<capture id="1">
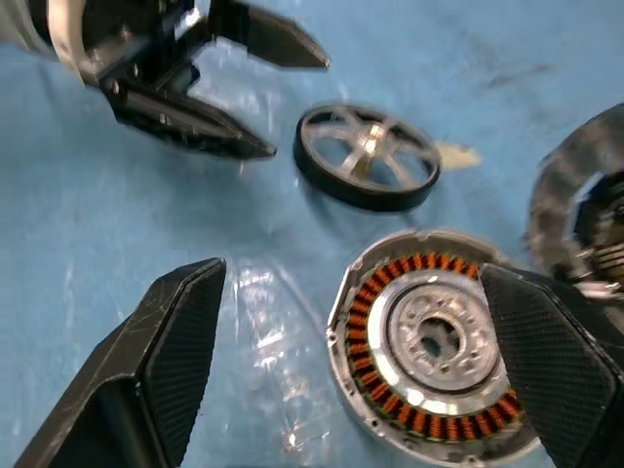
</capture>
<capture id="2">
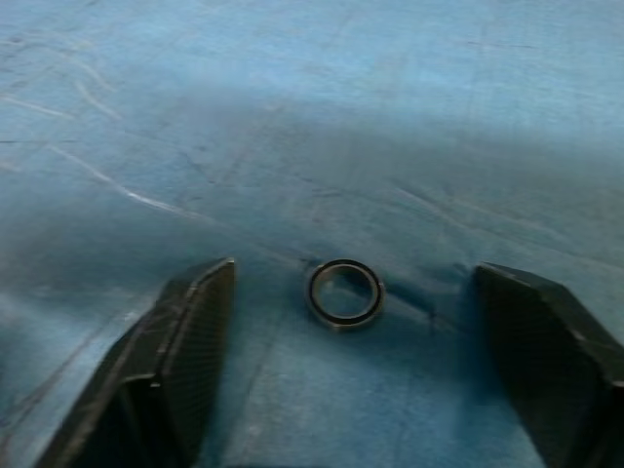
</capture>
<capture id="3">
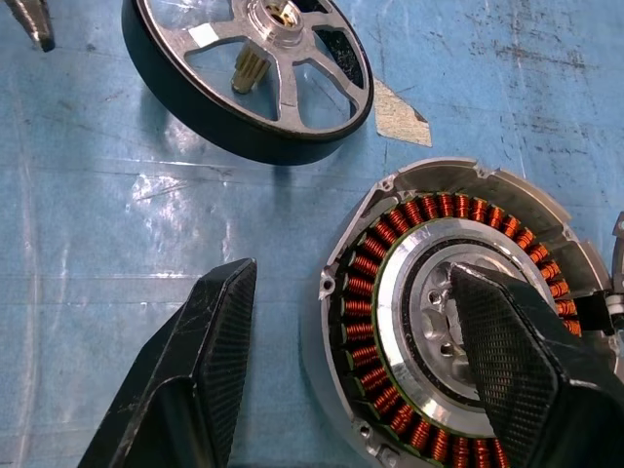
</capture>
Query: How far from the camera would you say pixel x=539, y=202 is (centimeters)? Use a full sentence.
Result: The z-distance from the camera to pixel x=539, y=202 is 12.5 centimeters.
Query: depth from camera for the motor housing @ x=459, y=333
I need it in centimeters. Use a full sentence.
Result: The motor housing @ x=459, y=333 has a depth from the camera of 10.4 centimeters.
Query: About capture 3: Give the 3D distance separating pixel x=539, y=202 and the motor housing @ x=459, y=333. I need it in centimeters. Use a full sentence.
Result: The distance separating pixel x=539, y=202 and the motor housing @ x=459, y=333 is roughly 5.5 centimeters.
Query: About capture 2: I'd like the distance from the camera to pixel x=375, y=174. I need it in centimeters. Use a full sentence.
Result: The z-distance from the camera to pixel x=375, y=174 is 13.0 centimeters.
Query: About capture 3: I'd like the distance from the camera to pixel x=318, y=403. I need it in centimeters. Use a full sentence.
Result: Along the camera's viewing axis, pixel x=318, y=403 is 11.6 centimeters out.
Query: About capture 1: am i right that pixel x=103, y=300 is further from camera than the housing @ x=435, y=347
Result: yes
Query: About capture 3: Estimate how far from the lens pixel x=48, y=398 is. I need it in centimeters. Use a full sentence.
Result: From the lens, pixel x=48, y=398 is about 9.9 centimeters away.
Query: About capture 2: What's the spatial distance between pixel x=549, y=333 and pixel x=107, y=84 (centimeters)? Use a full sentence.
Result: The vector from pixel x=549, y=333 to pixel x=107, y=84 has a length of 18.7 centimeters.
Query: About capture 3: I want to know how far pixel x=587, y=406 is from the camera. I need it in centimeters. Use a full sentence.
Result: Pixel x=587, y=406 has a depth from the camera of 5.8 centimeters.
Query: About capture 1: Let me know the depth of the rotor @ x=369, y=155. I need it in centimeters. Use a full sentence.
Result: Along the camera's viewing axis, the rotor @ x=369, y=155 is 20.5 centimeters out.
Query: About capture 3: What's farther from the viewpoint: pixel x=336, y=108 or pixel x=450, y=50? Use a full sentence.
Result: Ranking pixel x=336, y=108 and pixel x=450, y=50 by depth, the farther comes out as pixel x=450, y=50.
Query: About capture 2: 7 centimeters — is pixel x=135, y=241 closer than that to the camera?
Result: no
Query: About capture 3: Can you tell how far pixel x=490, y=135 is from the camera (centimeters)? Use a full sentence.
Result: From the lens, pixel x=490, y=135 is about 16.9 centimeters away.
